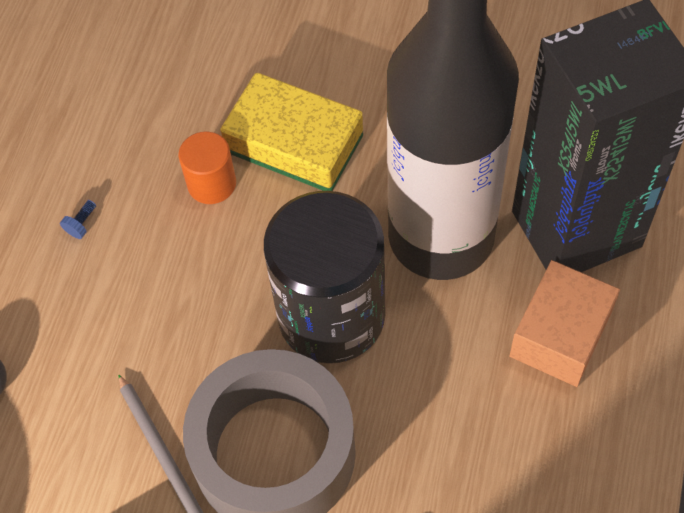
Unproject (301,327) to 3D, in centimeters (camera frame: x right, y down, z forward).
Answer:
(-2.6, 4.5, 76.7)

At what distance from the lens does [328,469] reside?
2.389 feet

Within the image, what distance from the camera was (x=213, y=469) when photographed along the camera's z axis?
28.78 inches

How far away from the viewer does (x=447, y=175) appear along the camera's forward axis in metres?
0.717

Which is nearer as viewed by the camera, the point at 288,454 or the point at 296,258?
the point at 296,258

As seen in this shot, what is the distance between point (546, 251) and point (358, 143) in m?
0.166

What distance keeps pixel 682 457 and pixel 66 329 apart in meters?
0.421

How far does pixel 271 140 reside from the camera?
2.829 feet

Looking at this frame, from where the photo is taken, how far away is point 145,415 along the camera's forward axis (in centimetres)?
79.2

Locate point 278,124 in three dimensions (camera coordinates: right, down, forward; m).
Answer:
(-0.046, -0.095, 0.869)

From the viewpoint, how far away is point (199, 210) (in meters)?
0.873

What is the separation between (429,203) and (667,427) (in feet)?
0.707

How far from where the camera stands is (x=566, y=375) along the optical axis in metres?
0.789

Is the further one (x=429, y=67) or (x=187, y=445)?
(x=187, y=445)

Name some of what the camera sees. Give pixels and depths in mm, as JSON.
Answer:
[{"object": "cylinder", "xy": [207, 167], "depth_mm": 839}]

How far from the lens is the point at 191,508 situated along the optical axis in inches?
29.95

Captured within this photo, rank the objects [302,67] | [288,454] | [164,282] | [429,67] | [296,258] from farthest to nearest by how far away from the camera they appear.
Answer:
[302,67], [164,282], [288,454], [296,258], [429,67]

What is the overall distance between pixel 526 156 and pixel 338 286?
164mm
